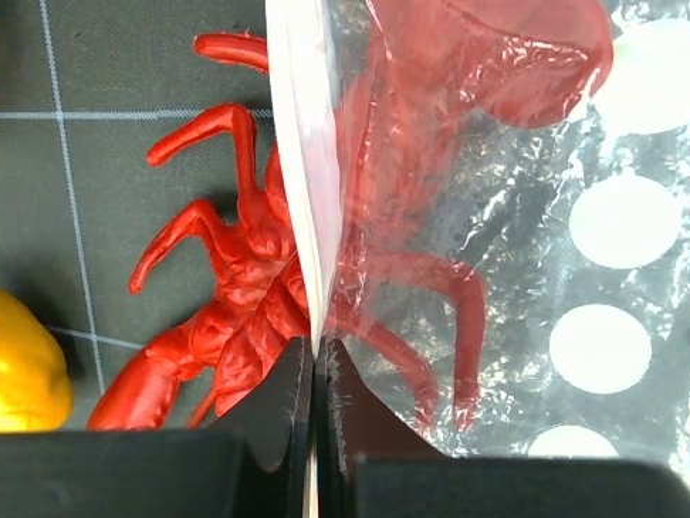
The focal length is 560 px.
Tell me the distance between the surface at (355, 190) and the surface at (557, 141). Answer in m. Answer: around 0.061 m
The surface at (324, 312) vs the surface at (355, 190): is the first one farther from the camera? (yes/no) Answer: no
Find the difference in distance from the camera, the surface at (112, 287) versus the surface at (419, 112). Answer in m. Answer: around 0.092 m
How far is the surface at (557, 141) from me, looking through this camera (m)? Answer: around 0.167 m
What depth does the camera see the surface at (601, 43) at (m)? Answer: around 0.155 m
